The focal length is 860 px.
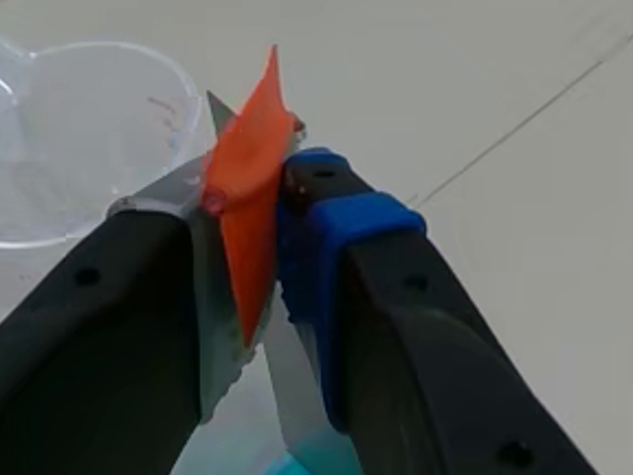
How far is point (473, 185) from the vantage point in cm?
36.3

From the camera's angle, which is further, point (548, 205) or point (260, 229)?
point (548, 205)

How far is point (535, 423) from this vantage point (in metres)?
0.071

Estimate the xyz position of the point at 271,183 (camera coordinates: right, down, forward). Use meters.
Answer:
(-0.006, -0.008, 0.119)

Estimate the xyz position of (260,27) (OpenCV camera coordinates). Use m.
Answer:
(-0.028, -0.107, 0.433)

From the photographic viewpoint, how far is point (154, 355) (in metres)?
0.098

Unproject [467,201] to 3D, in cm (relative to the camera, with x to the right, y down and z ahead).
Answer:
(6.3, -1.5, 35.9)

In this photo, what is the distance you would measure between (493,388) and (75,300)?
4.2 cm

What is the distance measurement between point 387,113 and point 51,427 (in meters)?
0.326

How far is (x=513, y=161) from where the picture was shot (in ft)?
1.209

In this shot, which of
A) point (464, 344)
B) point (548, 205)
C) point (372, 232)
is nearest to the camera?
point (464, 344)

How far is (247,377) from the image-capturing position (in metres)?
0.322

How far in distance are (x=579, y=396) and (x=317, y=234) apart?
229 mm

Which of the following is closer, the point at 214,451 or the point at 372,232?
the point at 372,232

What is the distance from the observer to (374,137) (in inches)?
15.12

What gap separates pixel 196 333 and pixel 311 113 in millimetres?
295

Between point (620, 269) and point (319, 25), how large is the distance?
194 mm

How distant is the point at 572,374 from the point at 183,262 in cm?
23.8

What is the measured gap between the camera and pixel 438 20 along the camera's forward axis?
16.71 inches

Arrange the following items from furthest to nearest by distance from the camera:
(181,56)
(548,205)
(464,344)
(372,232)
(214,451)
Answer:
(181,56) > (548,205) > (214,451) > (372,232) > (464,344)

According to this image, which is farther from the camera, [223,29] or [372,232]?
[223,29]

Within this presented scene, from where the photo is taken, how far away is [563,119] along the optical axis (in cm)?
37.9

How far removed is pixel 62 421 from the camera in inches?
3.18
